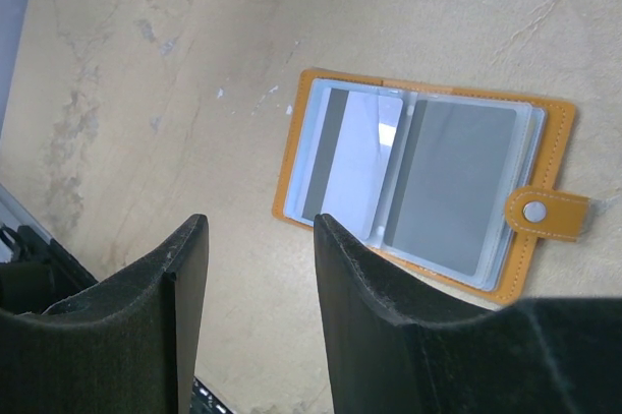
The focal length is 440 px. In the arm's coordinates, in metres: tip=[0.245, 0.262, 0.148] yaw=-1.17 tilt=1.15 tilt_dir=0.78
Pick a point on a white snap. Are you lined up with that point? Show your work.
White snap: pixel (533, 210)
Spot straight below the gripper: (404, 224)
Gap right in the image: about 0.066 m
Gap up in the image: about 0.006 m
Image right, in the arm's axes = (cos(yaw), sin(yaw)) = (cos(-1.17), sin(-1.17)) = (0.390, -0.921)
Image up, in the arm's axes = (-sin(yaw), cos(yaw)) = (0.921, 0.390)
Move = gap right * image right + gap up * image up = 0.066 * (0.390, -0.921) + 0.006 * (0.921, 0.390) = (0.031, -0.058) m
Goal = tip + move = (0.245, 0.262) + (0.031, -0.058) = (0.276, 0.204) m
Distance to move = sqrt(0.031^2 + (-0.058)^2) = 0.066 m
Lined up (within 0.02 m)? 0.066 >= 0.02, so no
